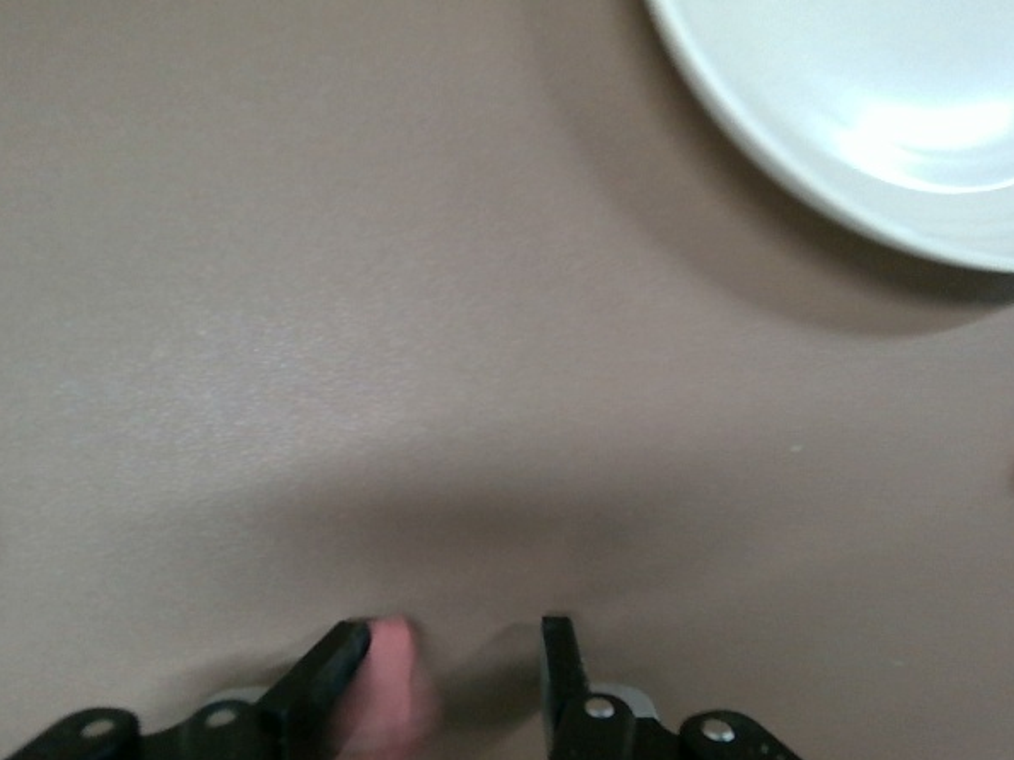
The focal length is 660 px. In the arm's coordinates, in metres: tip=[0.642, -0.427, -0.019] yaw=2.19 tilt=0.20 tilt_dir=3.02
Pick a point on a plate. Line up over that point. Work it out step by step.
Plate: at (878, 97)
Going straight down, the gripper lands at: (449, 652)
Gap right in the picture ≈ 0.120 m
Gap up in the picture ≈ 0.146 m
Picture right, in the arm's axes = (cos(yaw), sin(yaw)) = (cos(2.19), sin(2.19)) = (-0.580, 0.814)
Picture up, in the arm's axes = (-sin(yaw), cos(yaw)) = (-0.814, -0.580)
Move = gap right × picture right + gap up × picture up = 0.120 × (-0.580, 0.814) + 0.146 × (-0.814, -0.580) = (-0.188, 0.013) m
New position = tip + move = (0.642, -0.427) + (-0.188, 0.013) = (0.454, -0.414) m
Distance to move = √((-0.188)² + 0.013²) = 0.188 m
Lined up before moving (within 0.02 m)? 0.188 ≥ 0.02, so no
